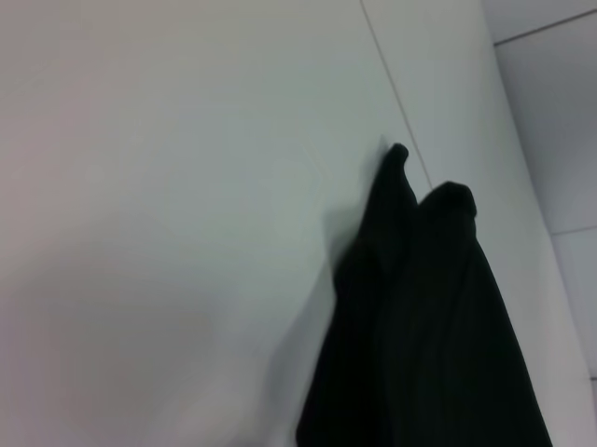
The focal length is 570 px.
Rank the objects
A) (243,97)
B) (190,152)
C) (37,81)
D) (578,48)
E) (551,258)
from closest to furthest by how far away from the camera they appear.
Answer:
(37,81) < (190,152) < (243,97) < (578,48) < (551,258)

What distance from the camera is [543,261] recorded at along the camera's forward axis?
2.922 feet

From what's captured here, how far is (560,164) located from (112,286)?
3.173 ft

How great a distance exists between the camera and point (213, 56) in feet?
0.670

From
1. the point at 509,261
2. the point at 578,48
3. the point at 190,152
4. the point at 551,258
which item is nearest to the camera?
the point at 190,152

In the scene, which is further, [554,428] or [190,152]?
[554,428]

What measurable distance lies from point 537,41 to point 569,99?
0.350ft

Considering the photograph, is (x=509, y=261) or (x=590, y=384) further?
(x=590, y=384)

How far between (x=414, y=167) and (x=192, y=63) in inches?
9.40

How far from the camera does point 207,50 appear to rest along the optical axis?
0.202 metres

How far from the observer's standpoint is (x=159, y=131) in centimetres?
17.0

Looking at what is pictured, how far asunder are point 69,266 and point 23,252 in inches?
0.47

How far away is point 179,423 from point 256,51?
14.9cm

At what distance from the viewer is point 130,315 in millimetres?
146

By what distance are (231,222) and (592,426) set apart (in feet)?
3.449

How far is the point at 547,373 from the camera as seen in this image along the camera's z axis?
0.697 m

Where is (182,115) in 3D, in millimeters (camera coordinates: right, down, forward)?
(-35, -36, 181)

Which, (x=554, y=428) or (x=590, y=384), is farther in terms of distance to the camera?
(x=590, y=384)

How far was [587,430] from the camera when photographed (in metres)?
0.933

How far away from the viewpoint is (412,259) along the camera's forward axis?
12.21 inches

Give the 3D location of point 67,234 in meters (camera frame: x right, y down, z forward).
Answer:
(-0.052, 0.002, 0.134)

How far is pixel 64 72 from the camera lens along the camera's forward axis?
143 millimetres

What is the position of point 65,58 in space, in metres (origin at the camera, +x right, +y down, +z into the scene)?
(-0.057, -0.043, 0.144)
